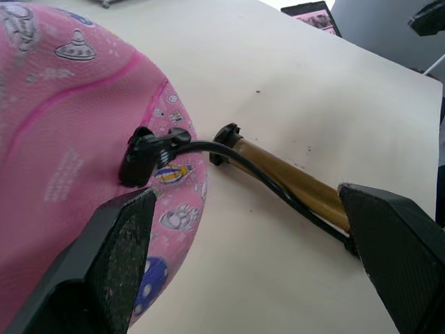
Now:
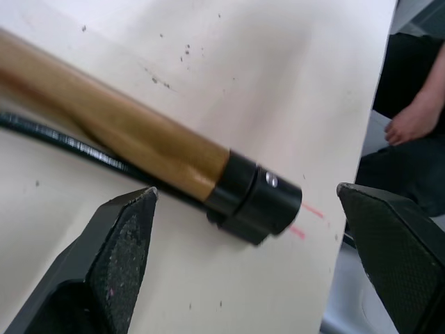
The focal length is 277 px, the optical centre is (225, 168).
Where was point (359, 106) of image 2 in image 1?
[425, 182]
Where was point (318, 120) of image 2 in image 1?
[397, 190]
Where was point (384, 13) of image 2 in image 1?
[430, 123]
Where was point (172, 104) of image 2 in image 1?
hidden
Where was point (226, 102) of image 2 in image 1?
[336, 177]
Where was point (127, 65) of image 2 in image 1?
[280, 156]
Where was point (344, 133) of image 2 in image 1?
[418, 200]
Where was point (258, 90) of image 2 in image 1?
[353, 171]
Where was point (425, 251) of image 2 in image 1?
on the gripper
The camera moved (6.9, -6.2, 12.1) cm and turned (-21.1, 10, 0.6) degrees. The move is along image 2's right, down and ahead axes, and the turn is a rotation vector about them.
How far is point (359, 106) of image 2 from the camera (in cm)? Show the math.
In image 1: (425, 182)
Lens distortion: small
Corrected for the turn = (425, 182) rotated by (21.1, -10, -0.6) degrees = (366, 79)
Disparity in y = 79 − 106 = -27 px
Pixels from centre = 79 − 168 = -89 px
Depth = (focal length × move down − pixels from centre × move ahead) / disparity = (277 × (-6.2) − (-89) × 12.1) / (-27) = (-1717.4 − (-1076.9)) / (-27) = -640.5 / (-27) = 23.7 cm
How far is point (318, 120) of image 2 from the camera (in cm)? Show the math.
In image 1: (397, 190)
Lens distortion: small
Corrected for the turn = (397, 190) rotated by (21.1, -10, -0.6) degrees = (341, 87)
Disparity in y = 87 − 120 = -33 px
Pixels from centre = 87 − 168 = -81 px
Depth = (focal length × move down − pixels from centre × move ahead) / disparity = (277 × (-6.2) − (-81) × 12.1) / (-33) = (-1717.4 − (-980.1)) / (-33) = -737.3 / (-33) = 22.3 cm
